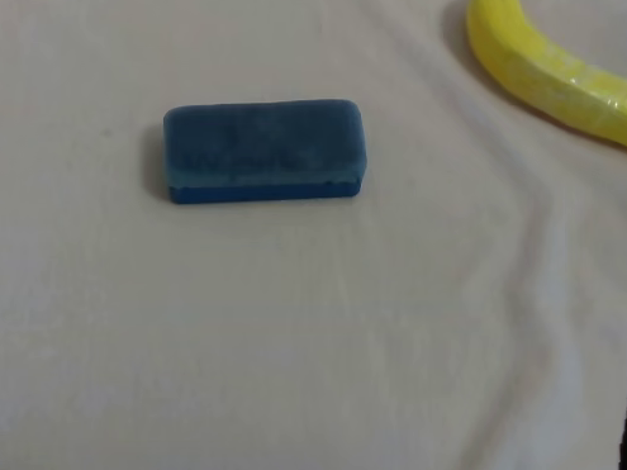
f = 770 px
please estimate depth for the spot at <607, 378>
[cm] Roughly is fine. 40
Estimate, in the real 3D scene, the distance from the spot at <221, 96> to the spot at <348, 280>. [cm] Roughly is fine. 15
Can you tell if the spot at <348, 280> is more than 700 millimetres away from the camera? no
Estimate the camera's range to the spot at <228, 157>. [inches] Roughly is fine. 17
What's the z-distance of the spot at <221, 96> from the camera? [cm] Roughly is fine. 49
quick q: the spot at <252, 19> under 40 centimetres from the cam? no
